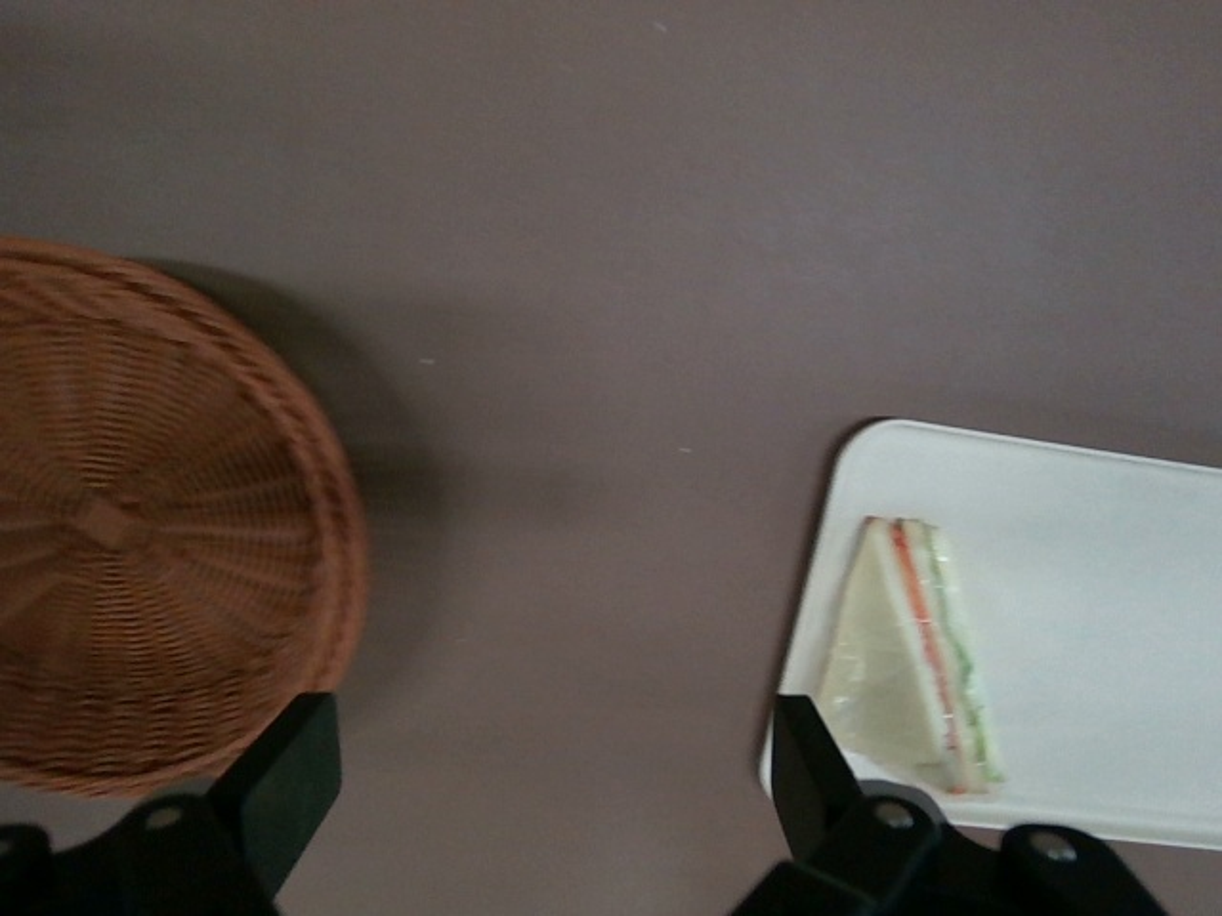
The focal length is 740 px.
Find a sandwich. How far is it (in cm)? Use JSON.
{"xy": [917, 651], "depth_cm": 41.2}
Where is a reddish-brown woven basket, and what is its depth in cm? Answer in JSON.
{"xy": [155, 554], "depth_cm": 40.5}
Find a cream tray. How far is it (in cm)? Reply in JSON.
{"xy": [1098, 554], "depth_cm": 45.5}
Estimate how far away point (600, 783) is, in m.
0.481
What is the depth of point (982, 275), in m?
0.405
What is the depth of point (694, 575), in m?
0.444
